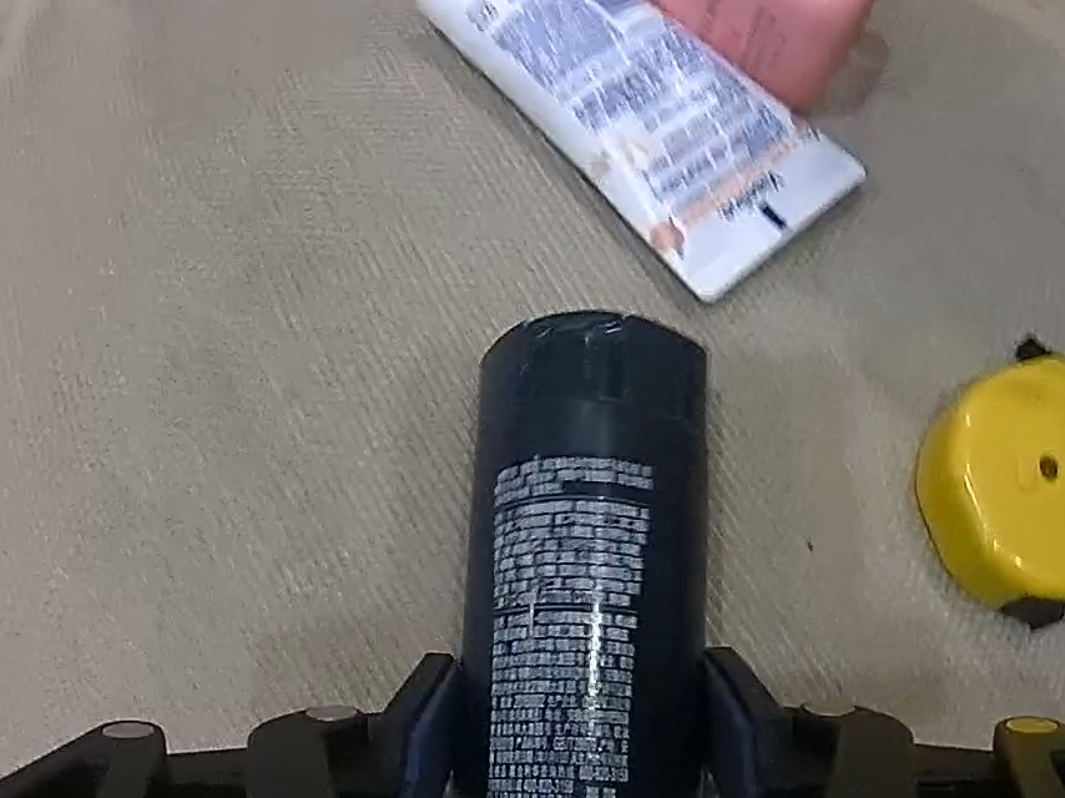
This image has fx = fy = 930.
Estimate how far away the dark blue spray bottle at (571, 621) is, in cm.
13.3
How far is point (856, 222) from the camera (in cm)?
19.0
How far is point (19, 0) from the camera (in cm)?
22.1
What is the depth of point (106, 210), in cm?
18.4
